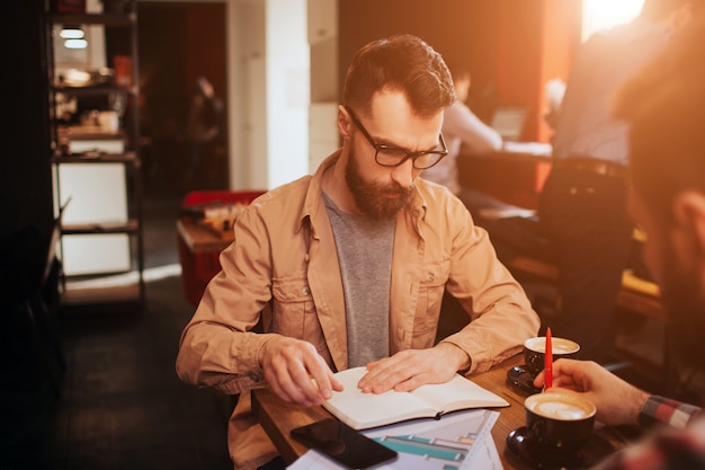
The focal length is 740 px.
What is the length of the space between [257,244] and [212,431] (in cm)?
184

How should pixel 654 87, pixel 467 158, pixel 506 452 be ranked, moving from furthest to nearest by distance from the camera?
1. pixel 467 158
2. pixel 506 452
3. pixel 654 87

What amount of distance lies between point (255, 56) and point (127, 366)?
219 inches

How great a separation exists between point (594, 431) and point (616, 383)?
0.36 ft

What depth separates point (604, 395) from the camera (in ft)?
4.20

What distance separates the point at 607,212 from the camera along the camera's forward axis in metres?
2.92

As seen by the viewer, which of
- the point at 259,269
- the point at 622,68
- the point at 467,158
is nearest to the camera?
the point at 259,269

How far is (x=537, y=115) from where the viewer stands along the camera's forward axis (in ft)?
17.3

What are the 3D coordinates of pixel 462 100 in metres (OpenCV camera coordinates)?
(0.70, -0.86, 4.74)

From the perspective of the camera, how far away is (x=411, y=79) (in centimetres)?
164

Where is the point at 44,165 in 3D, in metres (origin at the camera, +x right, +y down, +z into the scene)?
(-1.94, -0.44, 4.68)

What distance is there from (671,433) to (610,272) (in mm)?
2674

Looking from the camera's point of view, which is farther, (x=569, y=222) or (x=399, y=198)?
(x=569, y=222)

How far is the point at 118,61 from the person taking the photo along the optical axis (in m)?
5.86

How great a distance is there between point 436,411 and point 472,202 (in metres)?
3.26

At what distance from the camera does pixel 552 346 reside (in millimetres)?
1468

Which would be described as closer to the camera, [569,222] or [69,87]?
[569,222]

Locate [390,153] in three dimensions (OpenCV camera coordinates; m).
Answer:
(0.09, -0.18, 1.67)

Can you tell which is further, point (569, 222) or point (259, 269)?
point (569, 222)

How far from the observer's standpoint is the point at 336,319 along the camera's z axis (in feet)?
5.64

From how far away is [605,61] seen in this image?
2875mm

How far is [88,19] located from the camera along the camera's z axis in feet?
15.9

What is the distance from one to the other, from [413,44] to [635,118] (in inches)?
40.4
